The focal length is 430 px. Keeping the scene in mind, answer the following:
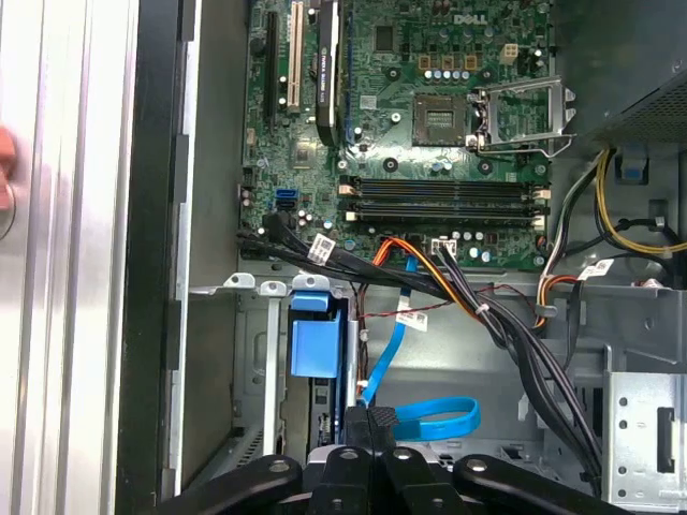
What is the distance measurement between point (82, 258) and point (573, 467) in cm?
42.1

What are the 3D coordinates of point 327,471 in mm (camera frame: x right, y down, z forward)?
(-3, 52, 105)

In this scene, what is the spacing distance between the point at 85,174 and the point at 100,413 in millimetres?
211

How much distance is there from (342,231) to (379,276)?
0.248ft

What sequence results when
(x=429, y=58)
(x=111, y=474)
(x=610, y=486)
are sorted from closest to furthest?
(x=610, y=486) < (x=429, y=58) < (x=111, y=474)

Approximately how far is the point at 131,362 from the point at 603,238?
0.313 m

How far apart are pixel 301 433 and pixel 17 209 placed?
346 millimetres

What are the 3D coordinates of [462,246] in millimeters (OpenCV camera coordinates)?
(95, -13, 333)

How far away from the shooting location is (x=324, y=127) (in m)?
0.281

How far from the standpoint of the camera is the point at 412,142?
1.114 feet

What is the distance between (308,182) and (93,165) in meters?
0.197

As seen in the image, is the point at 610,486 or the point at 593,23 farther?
the point at 593,23

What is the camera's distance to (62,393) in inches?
14.52

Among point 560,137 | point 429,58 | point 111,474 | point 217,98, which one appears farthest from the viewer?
point 111,474

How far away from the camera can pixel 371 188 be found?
1.088ft

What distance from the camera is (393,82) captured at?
34.3 centimetres

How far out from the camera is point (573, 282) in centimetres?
30.1

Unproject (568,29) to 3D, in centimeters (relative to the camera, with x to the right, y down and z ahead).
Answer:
(17.4, -17.8, 32.2)

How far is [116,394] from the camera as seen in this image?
0.367 metres

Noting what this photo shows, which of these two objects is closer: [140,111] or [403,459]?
[403,459]

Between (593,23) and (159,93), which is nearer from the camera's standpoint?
(159,93)

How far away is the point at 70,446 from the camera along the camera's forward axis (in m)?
0.367

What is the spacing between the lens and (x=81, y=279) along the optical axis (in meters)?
0.371
